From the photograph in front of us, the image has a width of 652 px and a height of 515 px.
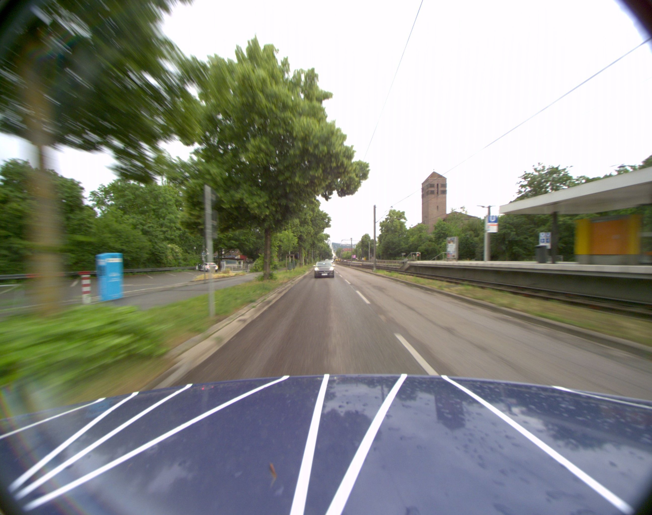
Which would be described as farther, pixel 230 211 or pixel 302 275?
pixel 302 275

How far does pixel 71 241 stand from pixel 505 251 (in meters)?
59.2

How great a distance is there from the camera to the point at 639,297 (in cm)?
717

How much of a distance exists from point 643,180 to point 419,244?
64.8m

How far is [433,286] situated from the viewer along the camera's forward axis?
10872 millimetres

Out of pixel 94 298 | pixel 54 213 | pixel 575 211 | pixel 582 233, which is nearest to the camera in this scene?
pixel 582 233

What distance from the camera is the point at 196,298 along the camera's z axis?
8.75m

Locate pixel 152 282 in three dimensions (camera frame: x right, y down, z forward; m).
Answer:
(-15.16, 1.97, 19.91)

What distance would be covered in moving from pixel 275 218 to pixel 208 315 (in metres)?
7.11

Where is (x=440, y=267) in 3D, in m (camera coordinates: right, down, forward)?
(8.90, 0.61, 17.96)

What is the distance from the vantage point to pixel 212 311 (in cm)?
637

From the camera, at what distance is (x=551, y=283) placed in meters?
9.97

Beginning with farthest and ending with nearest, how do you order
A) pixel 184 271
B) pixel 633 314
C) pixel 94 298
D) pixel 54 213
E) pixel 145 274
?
1. pixel 184 271
2. pixel 145 274
3. pixel 54 213
4. pixel 94 298
5. pixel 633 314

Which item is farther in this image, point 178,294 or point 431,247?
point 431,247

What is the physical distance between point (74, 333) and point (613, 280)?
1311 centimetres

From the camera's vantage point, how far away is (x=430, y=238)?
68927 mm

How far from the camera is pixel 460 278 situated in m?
16.3

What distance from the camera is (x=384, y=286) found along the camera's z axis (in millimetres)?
13191

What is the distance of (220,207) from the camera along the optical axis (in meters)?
10.3

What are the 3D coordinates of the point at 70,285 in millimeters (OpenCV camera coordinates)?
(-18883, 1854, 16853)

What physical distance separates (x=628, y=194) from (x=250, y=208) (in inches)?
531

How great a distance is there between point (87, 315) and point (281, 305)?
18.0ft

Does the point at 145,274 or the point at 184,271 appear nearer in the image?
the point at 145,274
